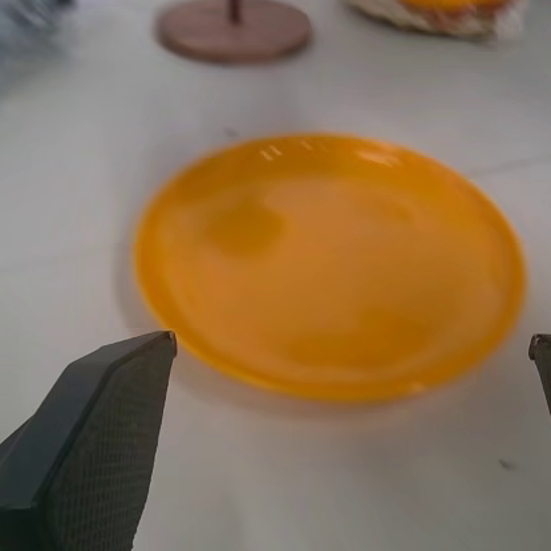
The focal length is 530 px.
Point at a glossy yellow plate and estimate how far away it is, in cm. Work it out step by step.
Pixel: (304, 299)
Edge pixels: (137, 268), (523, 268)
Size in pixels = 523 - 137 = 386 px
Real size ≈ 19.4 cm
Distance from the camera = focal length × real size / size in pixels = 530 × 19.4 / 386 = 26.6 cm
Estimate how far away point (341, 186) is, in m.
0.33
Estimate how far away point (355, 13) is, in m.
0.55
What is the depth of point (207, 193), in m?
0.31
